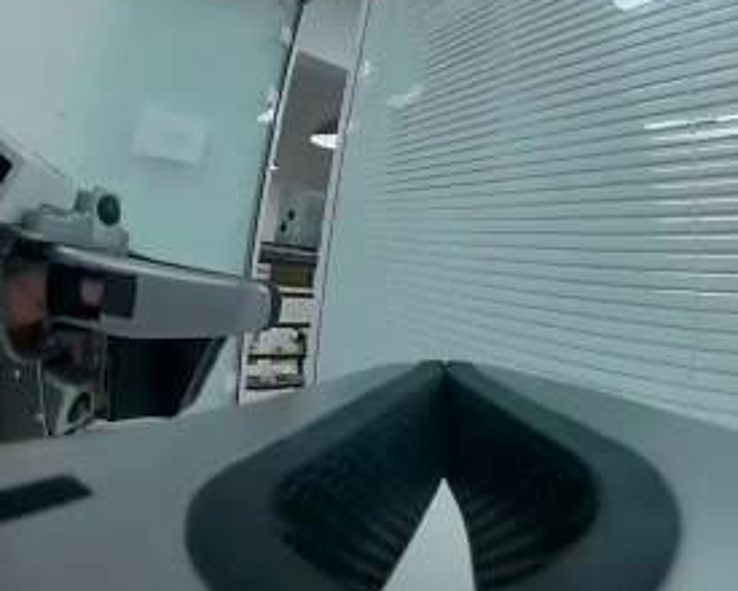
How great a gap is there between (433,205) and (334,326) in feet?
1.549

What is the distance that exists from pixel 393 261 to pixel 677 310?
602 millimetres

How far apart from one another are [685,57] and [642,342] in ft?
1.253

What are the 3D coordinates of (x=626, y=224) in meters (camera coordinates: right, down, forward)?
(0.337, -0.078, 0.460)

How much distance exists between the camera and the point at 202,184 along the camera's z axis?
1.758m

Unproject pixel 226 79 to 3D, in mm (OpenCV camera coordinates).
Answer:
(-712, -966, 1715)

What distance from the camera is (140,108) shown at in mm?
1566

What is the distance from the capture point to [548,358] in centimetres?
57.2

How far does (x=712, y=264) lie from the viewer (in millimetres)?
365

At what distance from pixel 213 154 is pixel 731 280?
1902 mm

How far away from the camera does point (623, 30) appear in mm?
426

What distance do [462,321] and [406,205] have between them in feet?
0.987

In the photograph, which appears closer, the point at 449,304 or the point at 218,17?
the point at 449,304

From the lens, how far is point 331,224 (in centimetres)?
116.2

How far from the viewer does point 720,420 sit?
363mm

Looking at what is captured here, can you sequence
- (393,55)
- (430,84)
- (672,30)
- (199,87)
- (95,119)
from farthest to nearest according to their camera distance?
(199,87) → (95,119) → (393,55) → (430,84) → (672,30)

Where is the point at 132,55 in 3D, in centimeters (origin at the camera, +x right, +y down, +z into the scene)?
(-109.5, -96.2, 149.8)

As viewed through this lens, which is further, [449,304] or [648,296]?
[449,304]

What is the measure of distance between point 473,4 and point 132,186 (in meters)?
1.541

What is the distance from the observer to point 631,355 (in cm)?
46.1

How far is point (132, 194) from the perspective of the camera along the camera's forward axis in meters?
1.619

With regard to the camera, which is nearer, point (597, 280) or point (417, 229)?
point (597, 280)

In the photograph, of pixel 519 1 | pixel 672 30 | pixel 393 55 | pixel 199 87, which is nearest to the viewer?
pixel 672 30
